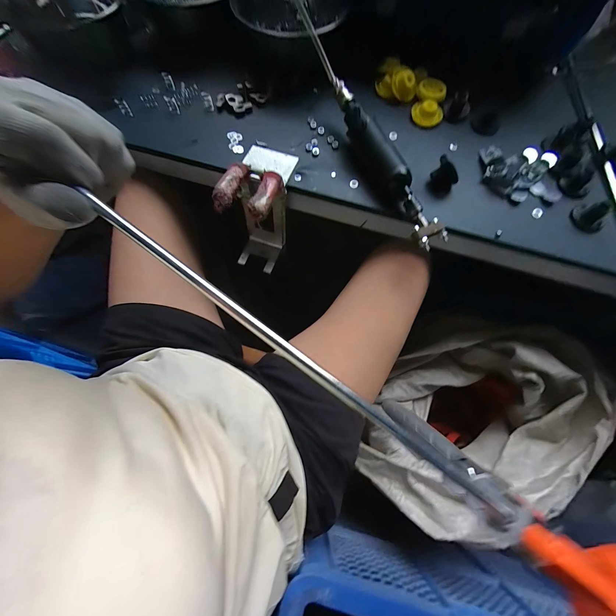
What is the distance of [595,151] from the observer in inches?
16.38

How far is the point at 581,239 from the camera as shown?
1.213 feet

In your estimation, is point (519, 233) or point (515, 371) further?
point (515, 371)

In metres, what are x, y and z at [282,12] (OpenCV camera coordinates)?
(-0.050, -0.583, 0.526)

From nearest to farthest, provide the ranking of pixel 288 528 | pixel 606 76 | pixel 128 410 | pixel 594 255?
pixel 128 410 < pixel 288 528 < pixel 594 255 < pixel 606 76

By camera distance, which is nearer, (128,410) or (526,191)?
(128,410)

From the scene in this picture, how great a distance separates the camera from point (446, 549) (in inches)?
19.16

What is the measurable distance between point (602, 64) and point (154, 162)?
83.5 centimetres

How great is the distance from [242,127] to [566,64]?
0.62 metres

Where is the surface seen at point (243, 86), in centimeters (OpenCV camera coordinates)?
(-10.3, -35.4, 42.6)

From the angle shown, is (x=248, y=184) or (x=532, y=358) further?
(x=532, y=358)

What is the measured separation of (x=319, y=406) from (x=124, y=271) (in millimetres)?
345

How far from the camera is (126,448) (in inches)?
8.02

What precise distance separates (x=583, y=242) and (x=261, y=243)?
0.48 meters

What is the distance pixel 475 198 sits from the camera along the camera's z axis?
39.3 centimetres

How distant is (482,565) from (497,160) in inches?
26.67

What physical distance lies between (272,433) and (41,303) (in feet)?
2.89

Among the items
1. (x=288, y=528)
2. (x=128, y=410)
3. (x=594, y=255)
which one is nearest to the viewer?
(x=128, y=410)

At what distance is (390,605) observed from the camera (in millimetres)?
287

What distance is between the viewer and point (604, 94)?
0.47 metres

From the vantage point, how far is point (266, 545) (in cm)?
24.5

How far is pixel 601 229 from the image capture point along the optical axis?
0.37 m

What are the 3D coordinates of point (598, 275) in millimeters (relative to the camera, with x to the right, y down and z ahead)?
(402, -44, 368)
